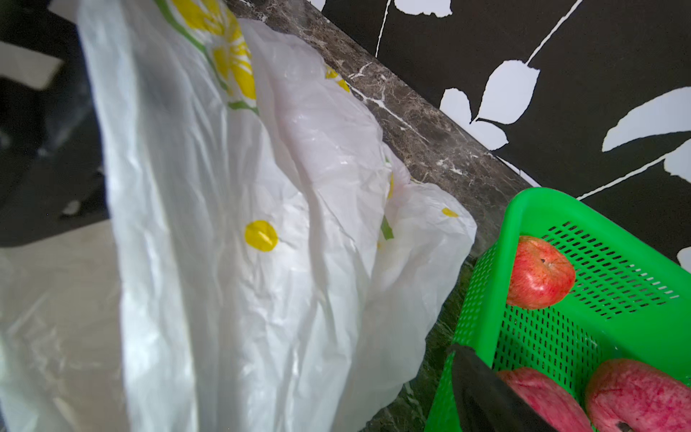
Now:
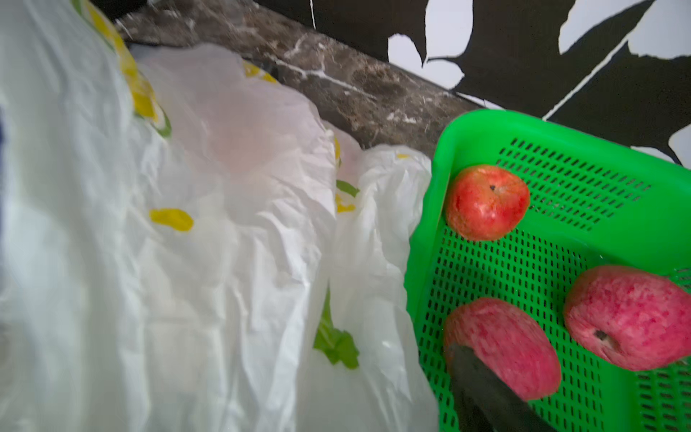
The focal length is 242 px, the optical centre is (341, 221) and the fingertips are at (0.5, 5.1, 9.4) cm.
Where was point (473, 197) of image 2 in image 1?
[526, 266]
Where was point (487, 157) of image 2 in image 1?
[537, 230]
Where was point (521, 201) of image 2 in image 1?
[569, 281]
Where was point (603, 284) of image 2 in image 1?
[632, 379]
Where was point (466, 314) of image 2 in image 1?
[514, 382]
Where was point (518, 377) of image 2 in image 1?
out of view
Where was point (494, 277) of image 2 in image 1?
[527, 348]
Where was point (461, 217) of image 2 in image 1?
[510, 282]
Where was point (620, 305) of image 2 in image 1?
[650, 404]
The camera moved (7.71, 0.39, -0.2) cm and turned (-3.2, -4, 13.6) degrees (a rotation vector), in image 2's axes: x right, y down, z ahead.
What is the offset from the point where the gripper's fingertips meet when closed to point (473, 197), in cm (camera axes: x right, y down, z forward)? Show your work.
In image 1: (526, 266)
Lens distortion: small
With the camera's turn undone = (526, 266) rotated by (3.2, 4, -13.6) degrees = (558, 205)
Disparity in x = 558 - 473 = 85 px
Pixels from centre = 558 - 341 = 217 px
Depth = (focal length × move right - pixels from centre × move ahead) / disparity = (242 × 7.71 - 217 × (-0.2)) / 85 = (1865.82 - (-43.4)) / 85 = 1909.22 / 85 = 22.5 cm
Right of the camera ≈ 12.2 cm
Down from the camera ≈ -2.1 cm
From the fingertips = (right, down, depth) - fingertips = (12.2, -2.1, 22.5) - (0.5, 5.1, 9.4) = (11.7, -7.2, 13.1) cm
Between the fingers? no
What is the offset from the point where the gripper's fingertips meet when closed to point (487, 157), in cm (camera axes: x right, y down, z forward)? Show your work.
In image 1: (537, 230)
Lens distortion: small
With the camera's turn undone = (537, 230) rotated by (3.2, 4, -13.6) degrees = (562, 165)
Disparity in x = 562 - 487 = 75 px
Pixels from centre = 562 - 341 = 221 px
Depth = (focal length × move right - pixels from centre × move ahead) / disparity = (242 × 7.71 - 221 × (-0.2)) / 75 = (1865.82 - (-44.2)) / 75 = 1910.02 / 75 = 25.5 cm
Right of the camera ≈ 15.4 cm
Down from the camera ≈ -6.4 cm
From the fingertips = (right, down, depth) - fingertips = (15.4, -6.4, 25.5) - (0.5, 5.1, 9.4) = (14.9, -11.5, 16.1) cm
Between the fingers? no
